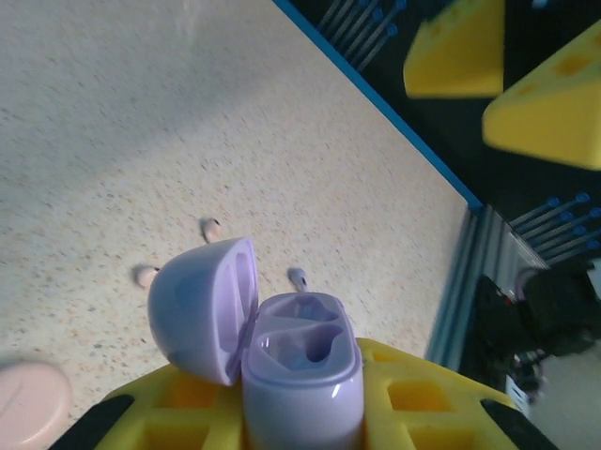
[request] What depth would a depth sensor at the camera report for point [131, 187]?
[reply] Somewhere near 0.321m.
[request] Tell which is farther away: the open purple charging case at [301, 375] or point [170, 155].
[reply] Point [170, 155] sits farther back.
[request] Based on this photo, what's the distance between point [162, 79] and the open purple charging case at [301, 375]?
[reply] Around 0.427m, point to point.
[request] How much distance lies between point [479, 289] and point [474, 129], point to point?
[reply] About 0.304m, straight-line.
